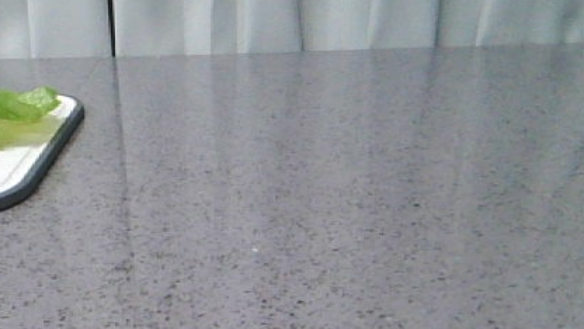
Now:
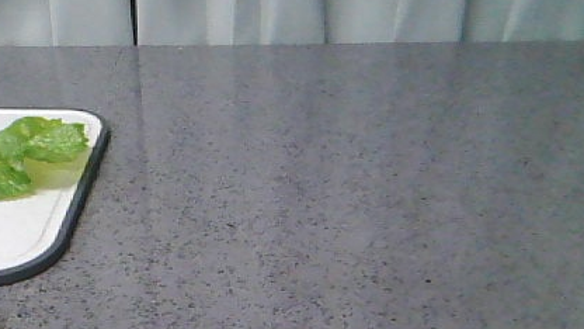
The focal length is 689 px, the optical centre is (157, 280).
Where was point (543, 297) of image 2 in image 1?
[539, 213]
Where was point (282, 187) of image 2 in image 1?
[261, 144]
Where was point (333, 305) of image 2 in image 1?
[317, 225]
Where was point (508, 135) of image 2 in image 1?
[489, 105]
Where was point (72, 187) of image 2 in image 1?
[42, 145]
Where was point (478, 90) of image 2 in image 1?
[454, 77]
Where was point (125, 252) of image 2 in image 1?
[96, 193]
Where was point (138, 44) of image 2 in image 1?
[116, 55]
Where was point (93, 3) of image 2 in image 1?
[71, 14]
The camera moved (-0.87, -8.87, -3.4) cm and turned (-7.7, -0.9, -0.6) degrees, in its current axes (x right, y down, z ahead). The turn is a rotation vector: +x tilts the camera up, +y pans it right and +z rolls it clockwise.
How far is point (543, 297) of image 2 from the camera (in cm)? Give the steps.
Match in image 1: (539, 213)
Lens distortion: small
With the camera's turn undone = (539, 213) rotated by (7.7, 0.9, 0.6) degrees = (563, 121)
Shift in y = 121 − 297 = -176 px
Pixels from centre = 121 − 280 = -159 px
Depth = (focal length × move down − pixels from centre × move ahead) ÷ shift = (689 × (-8.87) − (-159) × (-3.4)) ÷ (-176) = (-6111.43 − 540.6) ÷ (-176) = -6652.03 ÷ (-176) = 37.8 cm
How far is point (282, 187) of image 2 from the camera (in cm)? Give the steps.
Match in image 1: (261, 144)
Lens distortion: small
With the camera's turn undone = (261, 144) rotated by (7.7, 0.9, 0.6) degrees = (278, 45)
Shift in y = 45 − 187 = -142 px
Pixels from centre = 45 − 280 = -235 px
Depth = (focal length × move down − pixels from centre × move ahead) ÷ shift = (689 × (-8.87) − (-235) × (-3.4)) ÷ (-142) = (-6111.43 − 799) ÷ (-142) = -6910.43 ÷ (-142) = 48.7 cm
